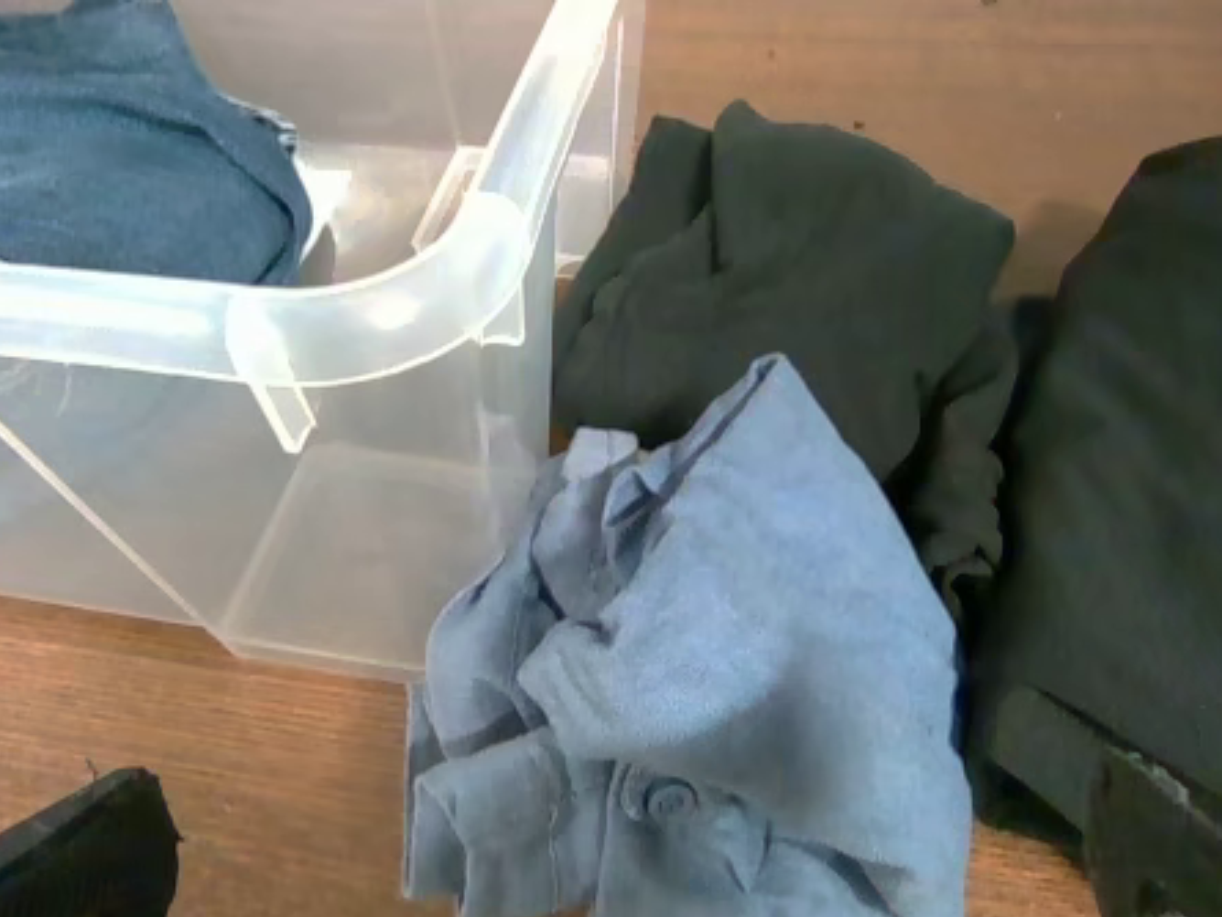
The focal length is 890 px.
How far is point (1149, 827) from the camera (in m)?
0.08
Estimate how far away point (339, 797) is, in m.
0.22
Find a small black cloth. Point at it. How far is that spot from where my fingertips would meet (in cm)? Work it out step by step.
Where the fingertips would meet: at (591, 817), depth: about 9.5 cm
Small black cloth: at (794, 248), depth: about 26.3 cm
Ahead = object depth - fingertip depth = 26.3 - 9.5 = 16.8 cm
Right of the fingertips: about 6.0 cm
Down from the fingertips: about -10.6 cm
Straight-line distance = sqrt(ahead^2 + right^2 + down^2) = sqrt(16.8^2 + 6.0^2 + (-10.6)^2) = 20.8 cm
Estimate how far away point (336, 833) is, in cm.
21.3
